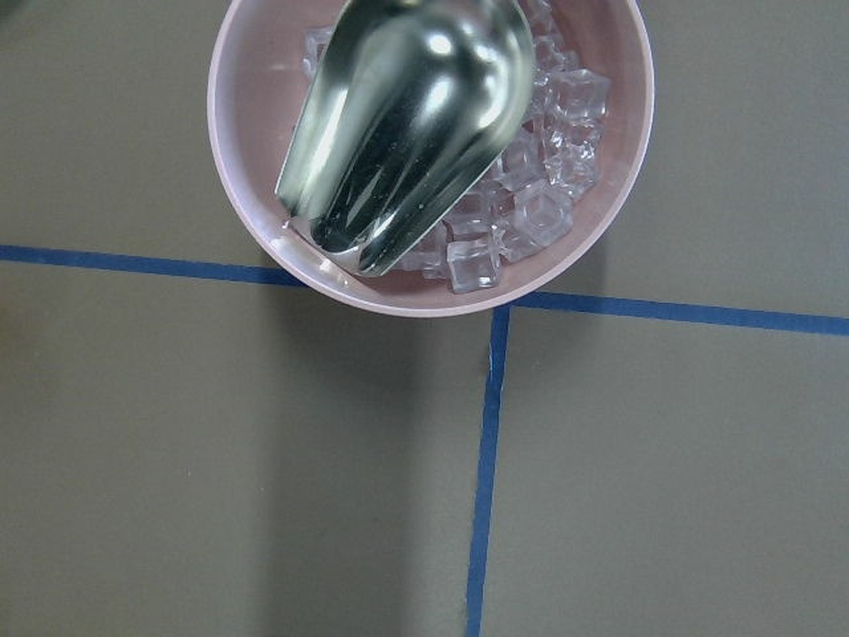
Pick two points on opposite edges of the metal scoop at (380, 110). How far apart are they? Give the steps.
Physical size ≈ 9.4 cm
Opposite edges: (312, 80), (491, 161)
Size in pixels = √((491 - 312)² + (161 - 80)²) = 196 px
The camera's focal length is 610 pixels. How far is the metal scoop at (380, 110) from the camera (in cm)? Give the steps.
Depth = focal length × physical size / size in pixels = 610 × 9.4 / 196 = 29.3 cm
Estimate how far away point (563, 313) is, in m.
0.36
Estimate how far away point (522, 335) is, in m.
0.36
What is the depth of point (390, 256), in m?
0.30
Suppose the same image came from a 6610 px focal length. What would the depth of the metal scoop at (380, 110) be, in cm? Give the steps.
Depth = focal length × physical size / size in pixels = 6610 × 9.4 / 196 = 317.0 cm
